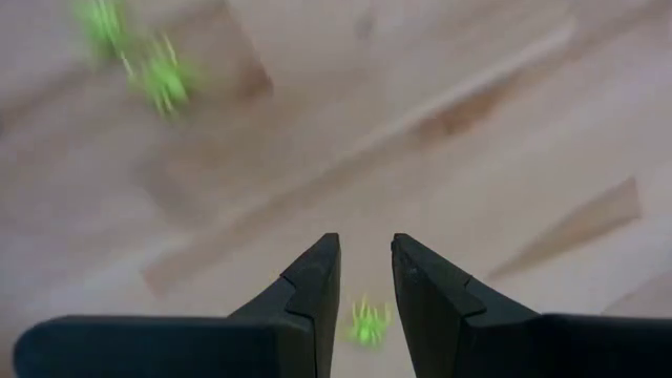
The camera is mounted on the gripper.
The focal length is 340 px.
Numbering the items starting from the image's left edge, which gets number 1, the green spider @ x=368, y=331 or the tiny yellow-green plastic spider @ x=164, y=79?
(a) the green spider (b) the tiny yellow-green plastic spider
(b)
Sideways bump of the tiny yellow-green plastic spider @ x=164, y=79 with the gripper: leading edge is right or left, camera view?
(a) right (b) left
(b)
If the items were numbered upward starting from the bottom of the picture, which of the tiny yellow-green plastic spider @ x=164, y=79 or the green spider @ x=368, y=331 gets the smaller number?
(a) the green spider (b) the tiny yellow-green plastic spider
(a)
